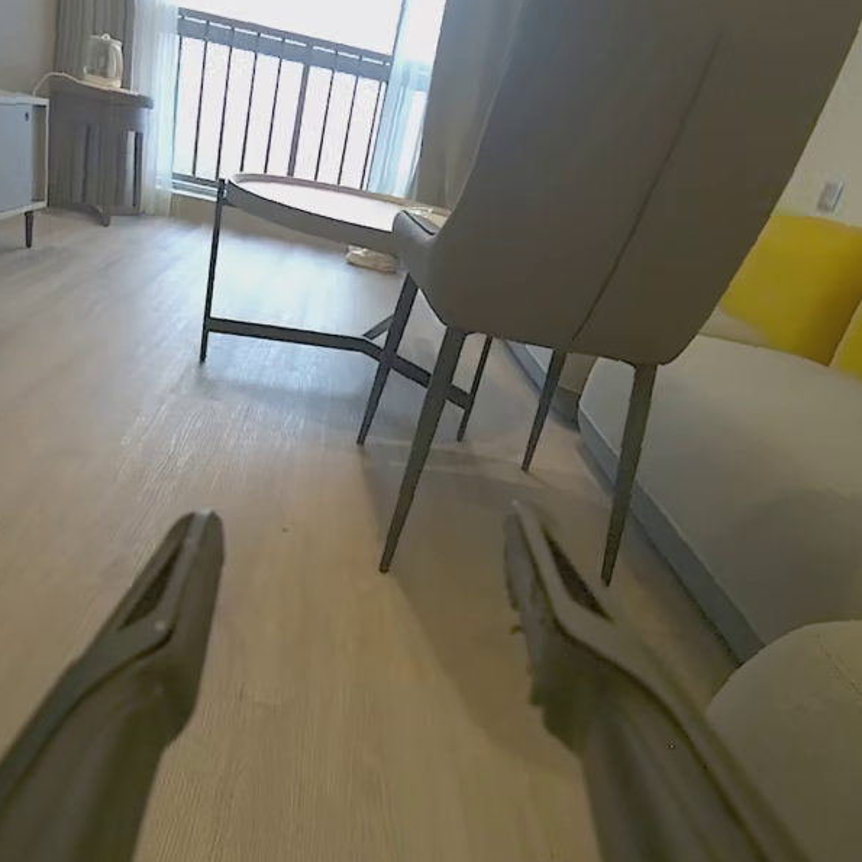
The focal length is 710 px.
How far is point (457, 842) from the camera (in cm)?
72.4
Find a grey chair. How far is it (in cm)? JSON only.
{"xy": [617, 155], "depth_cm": 86.1}
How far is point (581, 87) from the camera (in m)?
0.825
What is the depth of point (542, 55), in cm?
82.2
